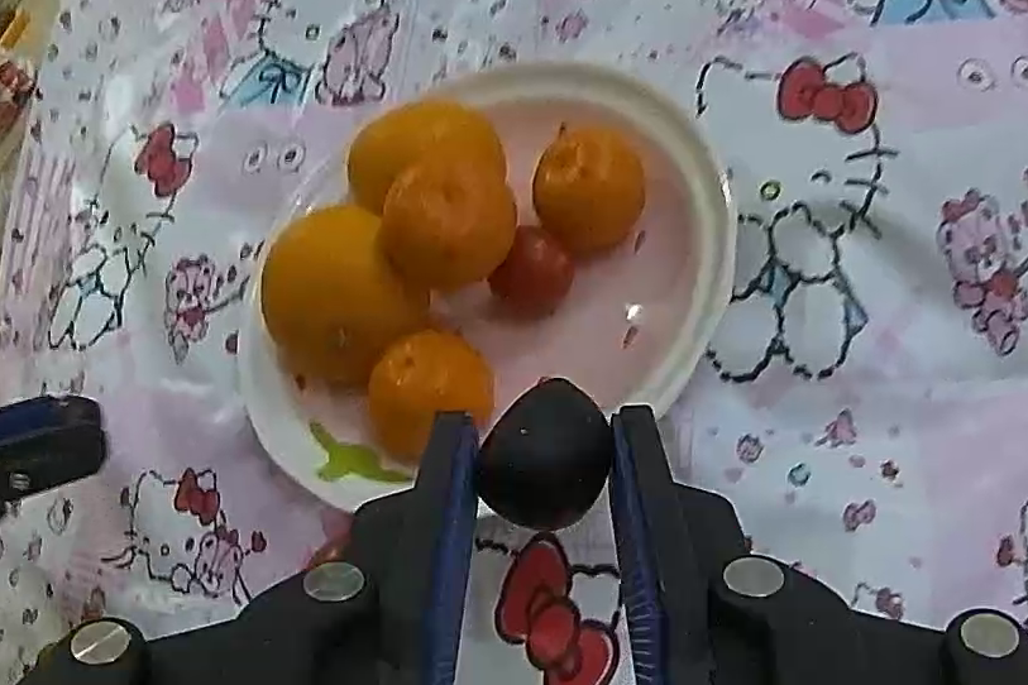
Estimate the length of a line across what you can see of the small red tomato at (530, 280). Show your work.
True size ≈ 2.9 cm
Endpoints: (513, 310), (555, 239)
Apparent size = √((555 - 513)² + (310 - 239)²) = 82 px
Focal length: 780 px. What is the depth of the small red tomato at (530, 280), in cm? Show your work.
Distance = focal length × true size / apparent size = 780 × 2.9 / 82 = 27.6 cm
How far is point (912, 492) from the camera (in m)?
0.198
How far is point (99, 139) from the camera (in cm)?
40.9
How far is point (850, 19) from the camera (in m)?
0.292
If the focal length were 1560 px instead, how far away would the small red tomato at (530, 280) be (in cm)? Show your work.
Distance = focal length × true size / apparent size = 1560 × 2.9 / 82 = 55.2 cm
